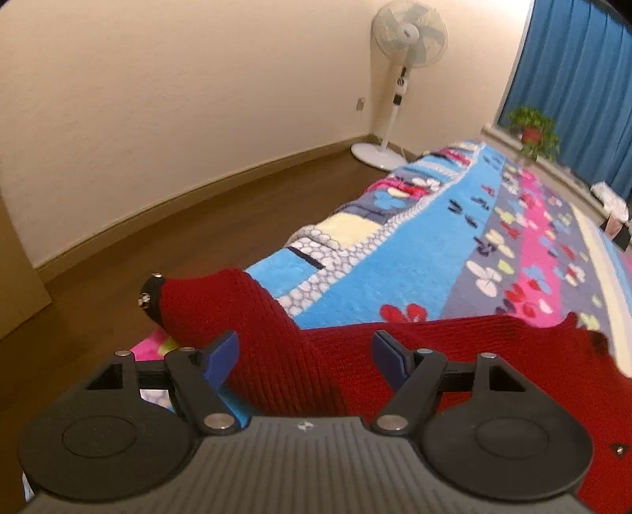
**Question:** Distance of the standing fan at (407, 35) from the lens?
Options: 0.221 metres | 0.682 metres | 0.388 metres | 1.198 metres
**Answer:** 1.198 metres

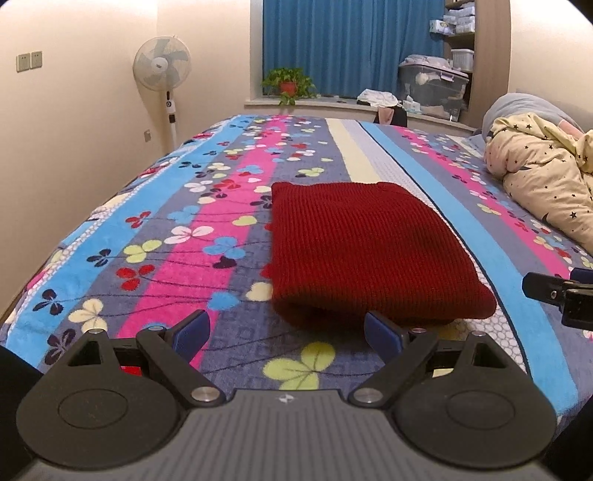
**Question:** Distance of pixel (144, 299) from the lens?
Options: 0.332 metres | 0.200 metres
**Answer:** 0.332 metres

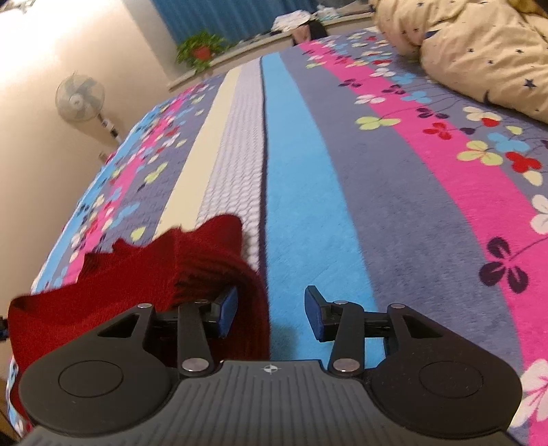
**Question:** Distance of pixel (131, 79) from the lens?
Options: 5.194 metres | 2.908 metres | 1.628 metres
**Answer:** 1.628 metres

